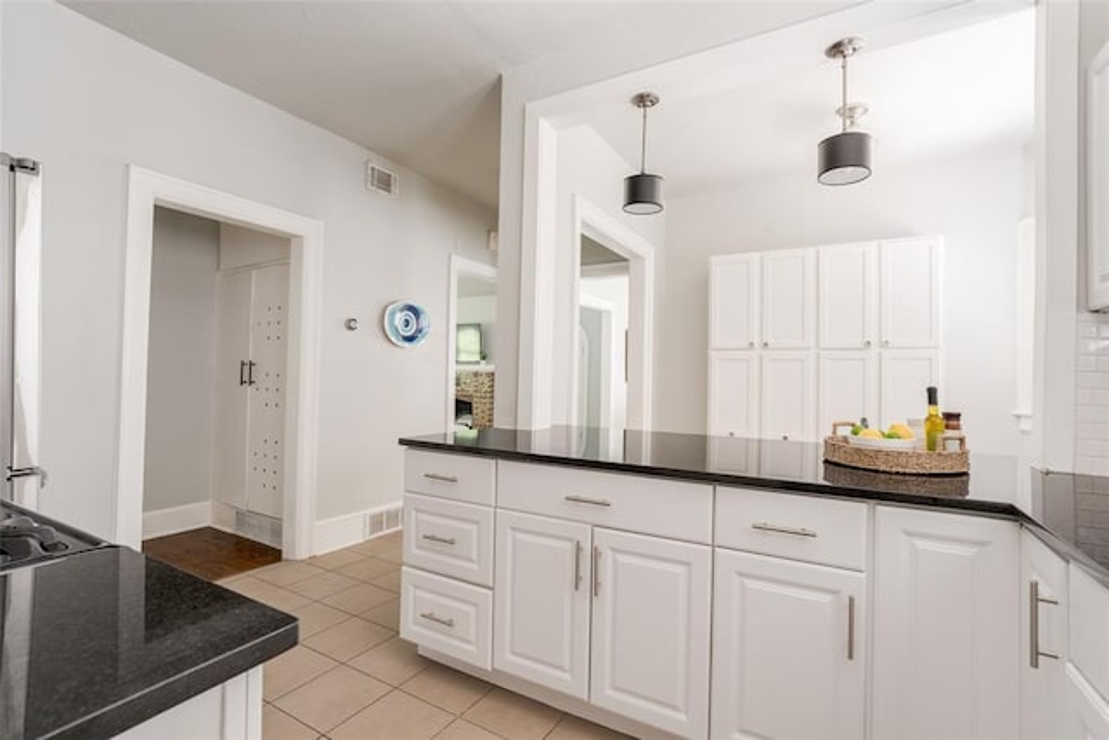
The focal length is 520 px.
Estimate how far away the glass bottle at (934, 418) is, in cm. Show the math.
Endpoints: (933, 385), (933, 451)
Actual size: about 19.5 cm
Size in the image = 451 - 385 = 66 px
Depth = focal length * actual size / size in the image = 520 * 19.5 / 66 = 153.6 cm
